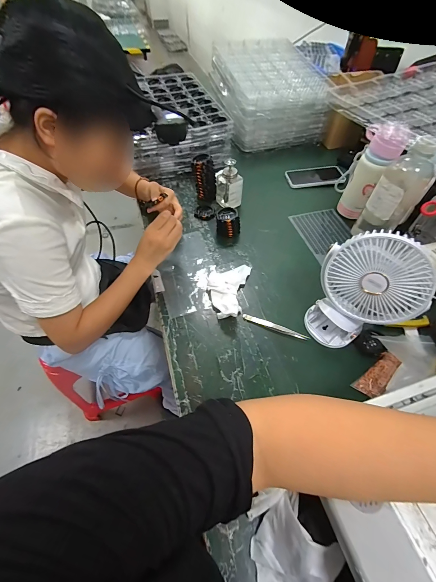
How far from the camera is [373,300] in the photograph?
1.431ft

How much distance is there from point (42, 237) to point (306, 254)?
1.731 feet

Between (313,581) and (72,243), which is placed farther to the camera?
(72,243)

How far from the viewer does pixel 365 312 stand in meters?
0.45

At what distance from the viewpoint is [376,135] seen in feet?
1.90

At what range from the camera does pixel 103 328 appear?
54.6cm

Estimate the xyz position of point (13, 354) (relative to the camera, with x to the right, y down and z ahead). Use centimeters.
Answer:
(-107.0, 33.5, 138.4)

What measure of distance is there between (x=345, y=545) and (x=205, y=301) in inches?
15.70

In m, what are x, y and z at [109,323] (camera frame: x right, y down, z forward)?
(-0.227, 0.069, 0.552)

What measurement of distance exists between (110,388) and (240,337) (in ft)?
1.47

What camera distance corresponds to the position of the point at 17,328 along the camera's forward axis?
62.9 cm

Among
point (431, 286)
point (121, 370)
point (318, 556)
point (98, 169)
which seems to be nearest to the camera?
point (318, 556)

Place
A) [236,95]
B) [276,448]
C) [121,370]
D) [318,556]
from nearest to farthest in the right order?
[276,448] → [318,556] → [121,370] → [236,95]

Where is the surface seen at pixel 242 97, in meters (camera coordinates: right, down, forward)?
(0.075, -0.586, 0.800)

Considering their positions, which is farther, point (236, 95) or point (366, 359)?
point (236, 95)

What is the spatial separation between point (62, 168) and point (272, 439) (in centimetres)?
48.5

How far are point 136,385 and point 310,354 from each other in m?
0.48

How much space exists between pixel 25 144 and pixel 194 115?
0.57 metres

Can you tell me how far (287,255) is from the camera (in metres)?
0.63

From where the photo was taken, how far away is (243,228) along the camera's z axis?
69.2cm

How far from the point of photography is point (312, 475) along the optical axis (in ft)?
0.76

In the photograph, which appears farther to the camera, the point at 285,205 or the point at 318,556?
the point at 285,205

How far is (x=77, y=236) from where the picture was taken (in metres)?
0.58
